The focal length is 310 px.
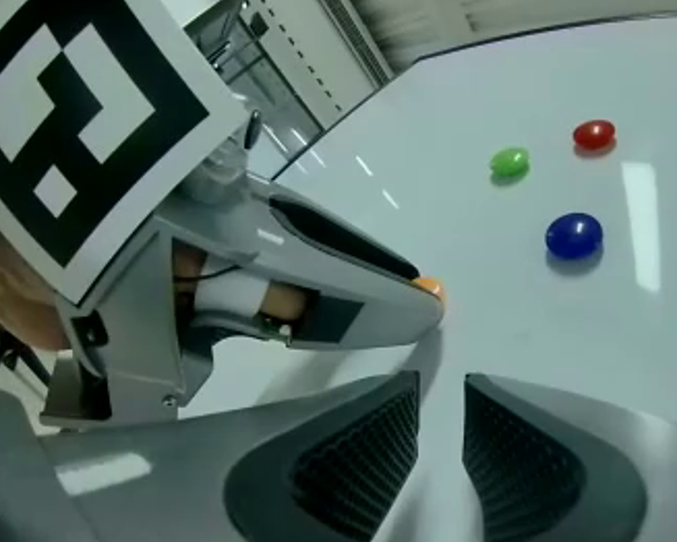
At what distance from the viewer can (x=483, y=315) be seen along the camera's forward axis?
151mm

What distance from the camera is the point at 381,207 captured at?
0.931 ft

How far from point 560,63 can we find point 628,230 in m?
0.253

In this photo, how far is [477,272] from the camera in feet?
0.556

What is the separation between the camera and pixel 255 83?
13.820ft

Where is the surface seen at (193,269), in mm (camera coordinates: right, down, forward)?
(-45, 0, 101)

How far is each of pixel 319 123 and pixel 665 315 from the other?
507.8 cm

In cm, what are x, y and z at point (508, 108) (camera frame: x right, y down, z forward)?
(15.6, -15.7, 24.5)

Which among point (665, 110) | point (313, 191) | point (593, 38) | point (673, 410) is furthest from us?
point (313, 191)

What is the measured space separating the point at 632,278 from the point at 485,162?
6.04 inches

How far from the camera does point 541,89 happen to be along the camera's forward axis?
0.743ft

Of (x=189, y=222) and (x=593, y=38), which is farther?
(x=593, y=38)

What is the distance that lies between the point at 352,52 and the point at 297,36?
72.85 inches

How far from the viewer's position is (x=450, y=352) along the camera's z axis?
15.4 cm

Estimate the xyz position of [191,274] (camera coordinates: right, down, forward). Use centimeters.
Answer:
(-4.6, 0.2, 10.2)

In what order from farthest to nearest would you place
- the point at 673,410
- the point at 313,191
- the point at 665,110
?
1. the point at 313,191
2. the point at 665,110
3. the point at 673,410

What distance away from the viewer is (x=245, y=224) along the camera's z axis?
0.108m

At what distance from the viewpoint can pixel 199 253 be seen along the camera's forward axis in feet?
0.324

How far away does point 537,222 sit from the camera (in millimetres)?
156

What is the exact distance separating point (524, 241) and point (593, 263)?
0.043m

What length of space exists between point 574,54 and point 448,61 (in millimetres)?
279

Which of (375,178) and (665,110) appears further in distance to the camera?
(375,178)

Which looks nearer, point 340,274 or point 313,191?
point 340,274
